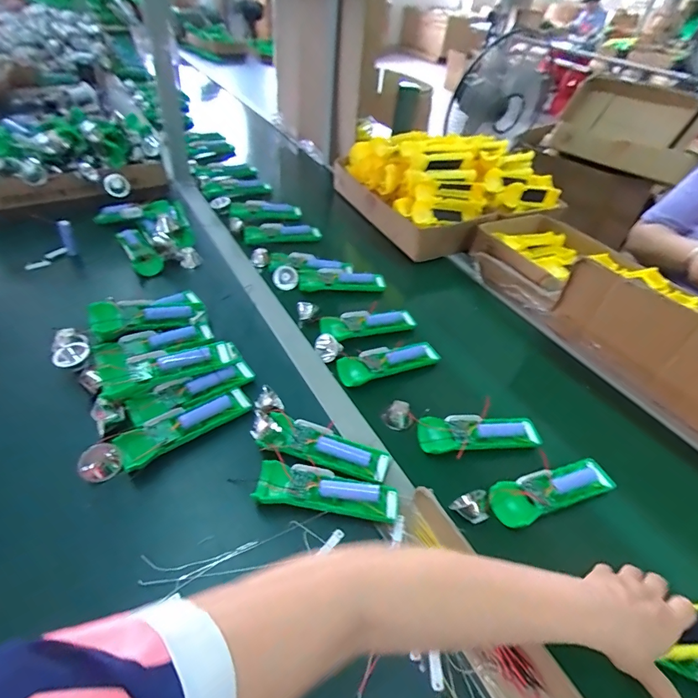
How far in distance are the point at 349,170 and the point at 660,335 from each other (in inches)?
30.47

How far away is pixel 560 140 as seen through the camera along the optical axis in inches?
57.90

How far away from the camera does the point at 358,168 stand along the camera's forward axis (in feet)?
3.320

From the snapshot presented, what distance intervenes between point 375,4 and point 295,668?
1345mm

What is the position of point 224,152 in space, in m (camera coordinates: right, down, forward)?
(-0.420, -0.661, 1.374)

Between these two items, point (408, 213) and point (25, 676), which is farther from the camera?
point (408, 213)

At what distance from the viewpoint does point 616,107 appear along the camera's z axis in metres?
1.677

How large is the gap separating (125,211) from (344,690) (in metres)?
0.964

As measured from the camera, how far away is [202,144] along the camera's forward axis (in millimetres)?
1310

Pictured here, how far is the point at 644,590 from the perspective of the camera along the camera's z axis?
0.364 m

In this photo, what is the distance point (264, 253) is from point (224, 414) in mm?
420

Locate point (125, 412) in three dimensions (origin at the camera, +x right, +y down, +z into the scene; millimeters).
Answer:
(-298, 85, 544)

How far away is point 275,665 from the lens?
238 millimetres

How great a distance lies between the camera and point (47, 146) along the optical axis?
917 millimetres

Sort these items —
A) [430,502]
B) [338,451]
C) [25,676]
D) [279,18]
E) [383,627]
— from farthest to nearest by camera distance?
[279,18] → [338,451] → [430,502] → [383,627] → [25,676]

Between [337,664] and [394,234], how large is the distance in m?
0.810

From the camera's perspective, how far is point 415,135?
0.945m

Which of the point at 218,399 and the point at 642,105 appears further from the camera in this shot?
the point at 642,105

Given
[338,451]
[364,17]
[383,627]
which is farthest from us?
[364,17]

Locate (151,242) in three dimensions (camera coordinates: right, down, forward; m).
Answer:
(-0.405, -0.218, 0.835)

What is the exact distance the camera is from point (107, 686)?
172 millimetres

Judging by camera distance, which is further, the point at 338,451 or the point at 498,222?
the point at 498,222

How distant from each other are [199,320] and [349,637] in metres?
0.540
